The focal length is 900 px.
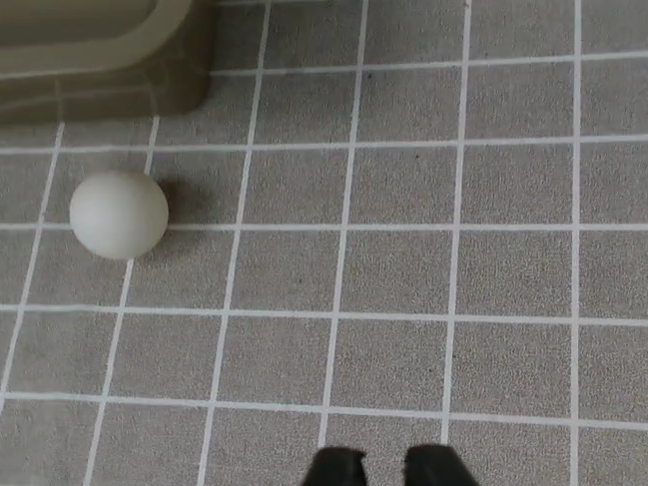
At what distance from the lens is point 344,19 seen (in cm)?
43.1

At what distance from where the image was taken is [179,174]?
422 millimetres

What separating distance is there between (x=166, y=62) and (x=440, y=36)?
0.411 feet

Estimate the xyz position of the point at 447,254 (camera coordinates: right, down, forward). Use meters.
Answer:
(0.051, 0.005, 0.372)

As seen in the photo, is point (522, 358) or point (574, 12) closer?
point (522, 358)

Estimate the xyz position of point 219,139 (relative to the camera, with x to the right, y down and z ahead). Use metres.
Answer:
(-0.048, -0.048, 0.424)

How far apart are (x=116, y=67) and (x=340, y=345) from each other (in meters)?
0.138

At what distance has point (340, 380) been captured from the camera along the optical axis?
36.3 centimetres

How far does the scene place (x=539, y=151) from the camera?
0.379 m

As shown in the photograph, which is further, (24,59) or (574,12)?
(574,12)

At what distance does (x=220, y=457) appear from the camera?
0.365m

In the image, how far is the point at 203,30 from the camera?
413 mm

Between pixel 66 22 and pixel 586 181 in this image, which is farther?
pixel 66 22

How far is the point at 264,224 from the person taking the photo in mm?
400

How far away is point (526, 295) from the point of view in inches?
14.05

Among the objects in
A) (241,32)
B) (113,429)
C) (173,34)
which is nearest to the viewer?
(173,34)

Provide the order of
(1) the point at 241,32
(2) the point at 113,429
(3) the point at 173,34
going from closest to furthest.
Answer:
(3) the point at 173,34 < (2) the point at 113,429 < (1) the point at 241,32

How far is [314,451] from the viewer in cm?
35.5

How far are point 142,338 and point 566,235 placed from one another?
18.5 cm

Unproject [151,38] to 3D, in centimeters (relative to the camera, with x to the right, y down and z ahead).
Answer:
(-6.3, -7.4, 33.6)

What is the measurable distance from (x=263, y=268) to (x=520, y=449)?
0.133 m

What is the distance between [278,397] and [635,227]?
0.159 meters

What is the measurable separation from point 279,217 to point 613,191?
142 millimetres
